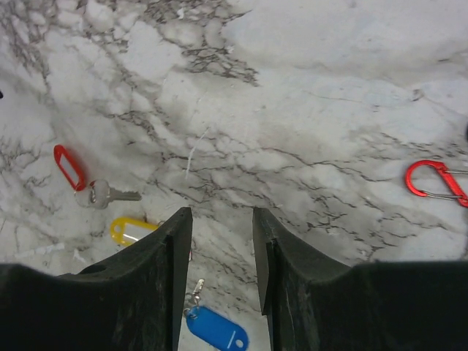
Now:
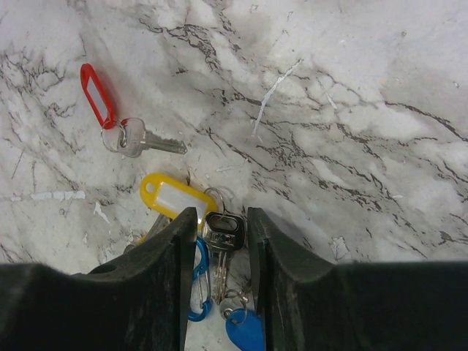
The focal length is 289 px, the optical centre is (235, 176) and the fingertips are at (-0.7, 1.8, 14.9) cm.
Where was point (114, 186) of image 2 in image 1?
[88, 234]
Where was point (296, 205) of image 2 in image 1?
[220, 222]
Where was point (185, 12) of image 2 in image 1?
[129, 102]
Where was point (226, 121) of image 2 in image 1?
[166, 173]
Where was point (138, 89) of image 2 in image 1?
[100, 158]
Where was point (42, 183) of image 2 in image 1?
[24, 243]
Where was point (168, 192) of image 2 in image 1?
[132, 229]
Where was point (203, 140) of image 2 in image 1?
[152, 188]
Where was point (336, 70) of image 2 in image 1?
[231, 132]
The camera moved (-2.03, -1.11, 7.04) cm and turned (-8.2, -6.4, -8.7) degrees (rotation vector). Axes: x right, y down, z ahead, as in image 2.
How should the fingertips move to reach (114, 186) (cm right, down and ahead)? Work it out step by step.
Match in image 1: (88, 234)
Lens distortion: small
Corrected for the turn = (88, 234) rotated by (8.2, 6.4, 8.7) degrees = (125, 171)
Parallax in y = 171 − 186 = -15 px
Pixels from centre = 171 − 176 = -5 px
Depth = (focal length × move down − pixels from centre × move ahead) ÷ parallax = (289 × (-1.11) − (-5) × 7.04) ÷ (-15) = (-320.79 − (-35.2)) ÷ (-15) = -285.59 ÷ (-15) = 19.0 cm
Right of the camera = (x − centre x) × depth ÷ focal length = (114 − 235) × 19.0 ÷ 289 = -8.0 cm
Down from the camera = (y − centre y) × depth ÷ focal length = (186 − 176) × 19.0 ÷ 289 = 0.7 cm
Offset = (right, down, depth) − fingertips = (-8.0, 0.7, 19.0) − (-0.7, 1.8, 14.9) = (-7.3, -1.1, 4.1) cm
Between the fingers? no
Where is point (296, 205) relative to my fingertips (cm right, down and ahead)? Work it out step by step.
Match in image 1: (220, 222)
Lens distortion: small
Corrected for the turn = (220, 222) rotated by (8.2, 6.4, 8.7) degrees = (249, 180)
Parallax in x = 249 − 296 = -47 px
Pixels from centre = 249 − 235 = 14 px
Depth = (focal length × move right − pixels from centre × move ahead) ÷ parallax = (289 × (-2.03) − 14 × 7.04) ÷ (-47) = (-586.67 − 98.56) ÷ (-47) = -685.23 ÷ (-47) = 14.6 cm
Right of the camera = (x − centre x) × depth ÷ focal length = (296 − 235) × 14.6 ÷ 289 = 3.1 cm
Down from the camera = (y − centre y) × depth ÷ focal length = (205 − 176) × 14.6 ÷ 289 = 1.5 cm
Offset = (right, down, depth) − fingertips = (3.1, 1.5, 14.6) − (-0.7, 1.8, 14.9) = (3.8, -0.3, -0.3) cm
Between the fingers? maybe
